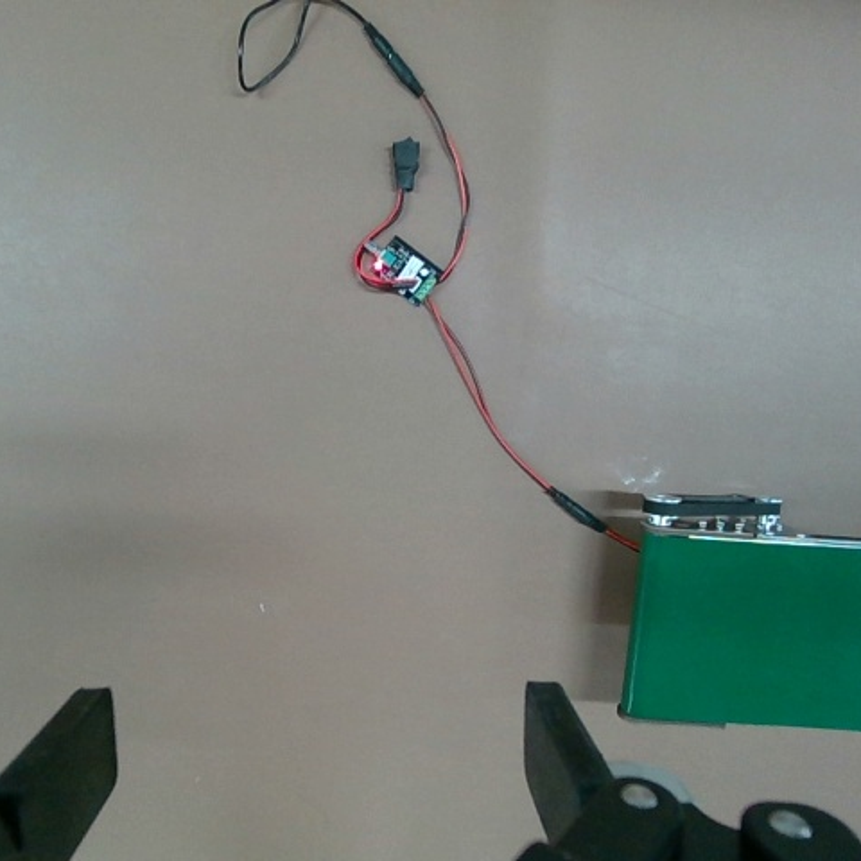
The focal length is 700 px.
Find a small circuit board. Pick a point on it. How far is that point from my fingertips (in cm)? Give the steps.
Where the fingertips would meet: pixel (324, 701), depth ≈ 16.4 cm
Small circuit board: pixel (400, 264), depth ≈ 55.3 cm
Ahead = object depth - fingertip depth = 55.3 - 16.4 = 38.9 cm
Right of the fingertips ≈ 3.6 cm
Down from the fingertips ≈ -20.0 cm
Total distance = √(ahead² + right² + down²) = √(38.9² + 3.6² + (-20.0)²) = 43.9 cm
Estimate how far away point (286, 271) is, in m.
0.564
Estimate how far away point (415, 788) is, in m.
0.622
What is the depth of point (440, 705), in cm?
61.2
